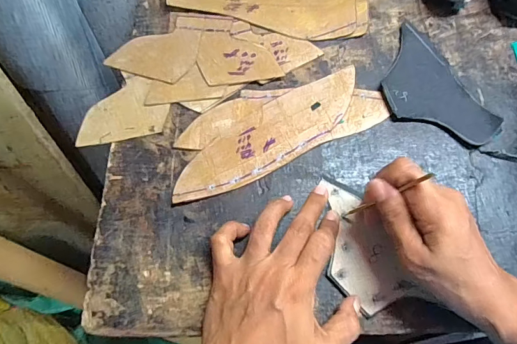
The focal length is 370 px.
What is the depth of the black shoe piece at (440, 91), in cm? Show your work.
Edges: (399, 28), (498, 134)
Physical span ≈ 14.6 cm
Apparent span = sqrt((498 - 399)^2 + (134 - 28)^2) = 145 px
Depth = focal length * physical span / apparent span = 370 * 14.6 / 145 = 37.3 cm
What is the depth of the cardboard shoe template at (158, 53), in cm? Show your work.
Edges: (117, 49), (194, 65)
Physical span ≈ 8.1 cm
Apparent span = sqrt((194 - 117)^2 + (65 - 49)^2) = 79 px
Depth = focal length * physical span / apparent span = 370 * 8.1 / 79 = 37.9 cm
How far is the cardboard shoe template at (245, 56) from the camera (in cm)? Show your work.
Edges: (196, 64), (278, 64)
Physical span ≈ 8.6 cm
Apparent span = 278 - 196 = 82 px
Depth = focal length * physical span / apparent span = 370 * 8.6 / 82 = 38.8 cm
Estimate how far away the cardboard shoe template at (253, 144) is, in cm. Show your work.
Edges: (172, 197), (354, 84)
Physical span ≈ 20.5 cm
Apparent span = sqrt((354 - 172)^2 + (197 - 84)^2) = 214 px
Depth = focal length * physical span / apparent span = 370 * 20.5 / 214 = 35.4 cm
